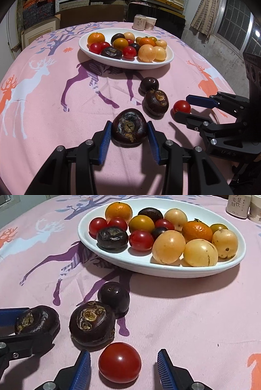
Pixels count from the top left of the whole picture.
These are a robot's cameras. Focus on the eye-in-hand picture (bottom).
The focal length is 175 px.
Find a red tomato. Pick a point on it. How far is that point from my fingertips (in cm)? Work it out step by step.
Where the fingertips would meet: at (126, 357), depth ≈ 12.9 cm
Red tomato: at (119, 363), depth ≈ 11.3 cm
Forward = object depth − fingertip depth = 11.3 − 12.9 = -1.6 cm
Right of the fingertips ≈ -0.4 cm
Down from the fingertips ≈ -0.1 cm
Straight-line distance = √(forward² + right² + down²) = √((-1.6)² + (-0.4)² + (-0.1)²) = 1.7 cm
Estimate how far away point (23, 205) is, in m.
1.08
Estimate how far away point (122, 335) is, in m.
0.15
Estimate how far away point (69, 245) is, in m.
0.26
